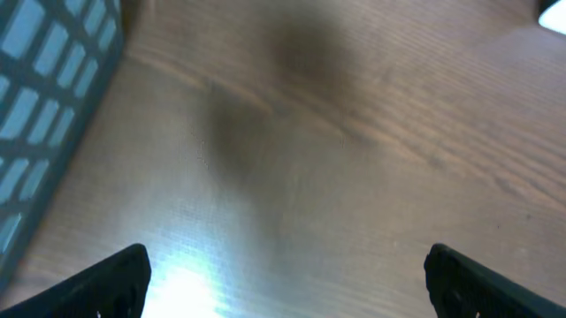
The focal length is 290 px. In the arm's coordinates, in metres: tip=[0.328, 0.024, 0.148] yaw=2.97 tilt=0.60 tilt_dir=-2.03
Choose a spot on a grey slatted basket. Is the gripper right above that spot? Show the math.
Grey slatted basket: at (62, 38)
Going straight down, the gripper lands at: (248, 218)
Error right in the image ≈ -0.109 m
Error up in the image ≈ 0.103 m
Image right, in the arm's axes = (cos(yaw), sin(yaw)) = (cos(2.97), sin(2.97)) = (-0.985, 0.171)
Image up, in the arm's axes = (-sin(yaw), cos(yaw)) = (-0.171, -0.985)
Move = error right × image right + error up × image up = -0.109 × (-0.985, 0.171) + 0.103 × (-0.171, -0.985) = (0.090, -0.120) m
Goal = tip + move = (0.328, 0.024) + (0.090, -0.120) = (0.418, -0.096) m
Length of the move = √(0.090² + (-0.120)²) = 0.150 m
Lined up (within 0.02 m)? 0.150 ≥ 0.02, so no
